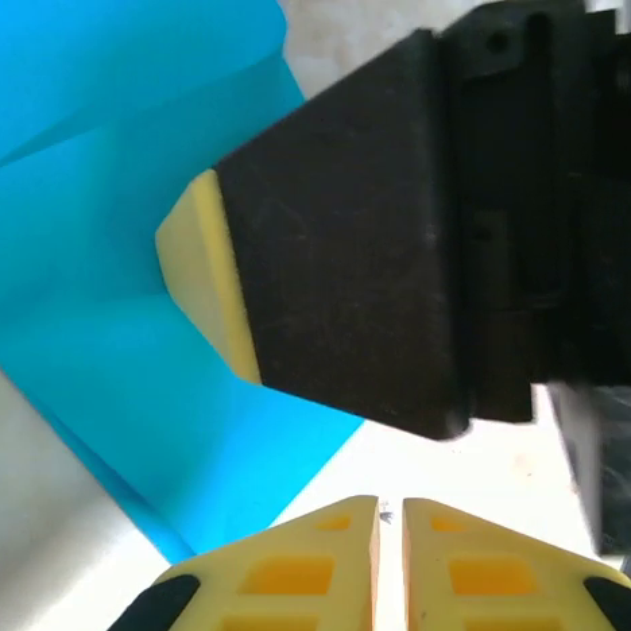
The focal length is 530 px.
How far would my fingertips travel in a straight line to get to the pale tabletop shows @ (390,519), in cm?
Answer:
6.8 cm.
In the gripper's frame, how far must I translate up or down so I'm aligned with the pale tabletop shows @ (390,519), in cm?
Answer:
The gripper should go 4.9 cm down.
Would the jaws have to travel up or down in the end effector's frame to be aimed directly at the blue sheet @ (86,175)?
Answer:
Shift up.
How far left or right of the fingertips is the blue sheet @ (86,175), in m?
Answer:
0.060 m to the left, more or less.
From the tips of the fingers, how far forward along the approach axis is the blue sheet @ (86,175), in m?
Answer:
I'd say 0.036 m.
